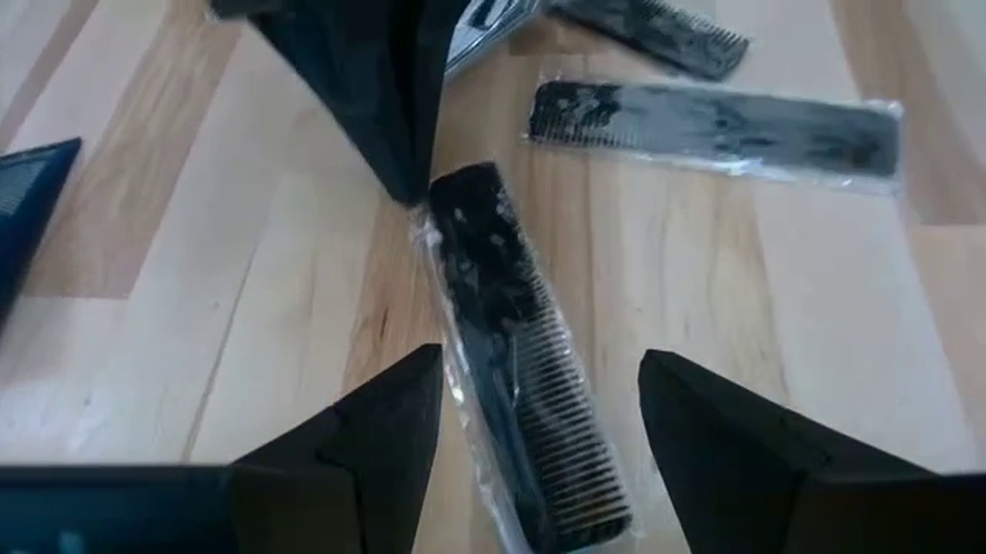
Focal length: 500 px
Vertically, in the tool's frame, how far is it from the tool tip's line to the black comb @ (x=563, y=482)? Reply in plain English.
Move 44 mm down.
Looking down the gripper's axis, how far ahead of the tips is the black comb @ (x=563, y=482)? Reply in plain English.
12 mm from the fingertips.
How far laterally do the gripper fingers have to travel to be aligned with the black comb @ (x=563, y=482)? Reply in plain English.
Maybe 8 mm right.
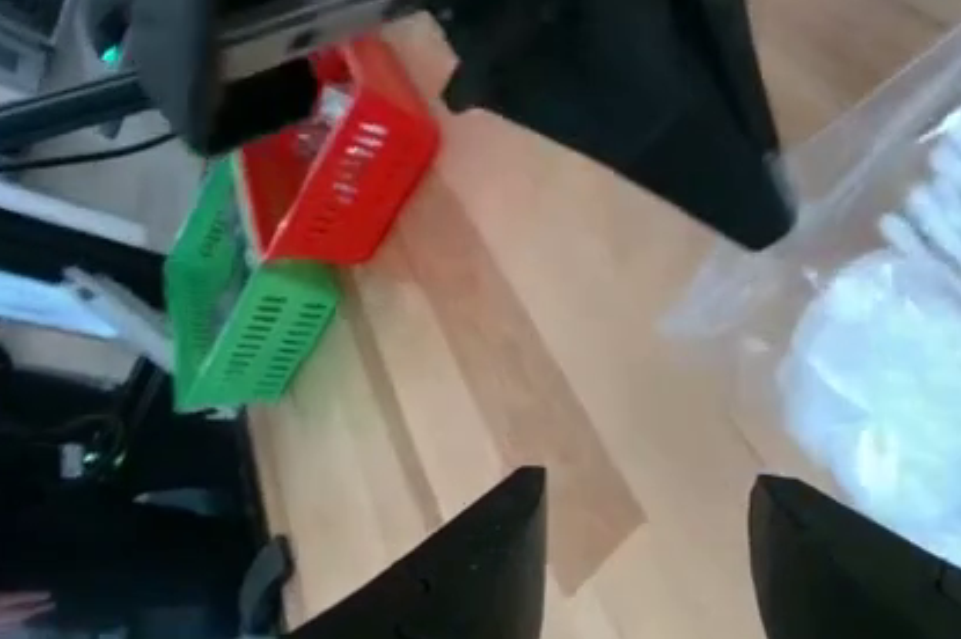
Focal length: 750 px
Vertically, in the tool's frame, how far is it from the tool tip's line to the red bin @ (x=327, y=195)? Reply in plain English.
Move 5 mm up.
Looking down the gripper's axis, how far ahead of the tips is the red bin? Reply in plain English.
288 mm from the fingertips.
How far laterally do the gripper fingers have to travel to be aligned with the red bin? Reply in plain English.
Maybe 138 mm left.
